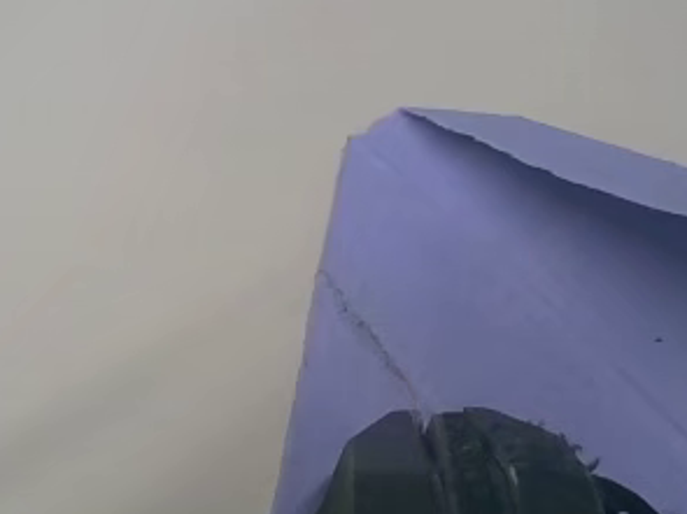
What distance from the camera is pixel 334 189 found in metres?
0.127

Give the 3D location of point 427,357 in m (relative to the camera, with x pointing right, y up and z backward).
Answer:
(0.010, -0.012, -0.107)

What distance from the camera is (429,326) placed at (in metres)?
0.110

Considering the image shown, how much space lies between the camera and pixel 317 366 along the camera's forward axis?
0.107 metres

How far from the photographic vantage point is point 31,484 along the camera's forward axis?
95 mm

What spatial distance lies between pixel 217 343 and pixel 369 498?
0.046 meters

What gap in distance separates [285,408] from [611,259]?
0.154 feet

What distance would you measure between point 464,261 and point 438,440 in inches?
1.73

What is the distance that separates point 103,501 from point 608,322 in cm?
6.4

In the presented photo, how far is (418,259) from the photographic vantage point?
11.6cm

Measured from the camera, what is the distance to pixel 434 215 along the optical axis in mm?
121

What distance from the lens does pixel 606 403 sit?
10.7cm

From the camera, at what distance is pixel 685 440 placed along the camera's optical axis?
10.5cm

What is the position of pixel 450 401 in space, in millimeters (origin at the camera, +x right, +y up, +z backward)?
(12, -16, -103)

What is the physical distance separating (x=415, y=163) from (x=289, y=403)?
4.0cm

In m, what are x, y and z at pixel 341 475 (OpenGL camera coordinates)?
(0.000, -0.018, -0.073)

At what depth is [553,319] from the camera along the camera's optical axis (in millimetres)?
114

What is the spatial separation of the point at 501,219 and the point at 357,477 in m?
0.059
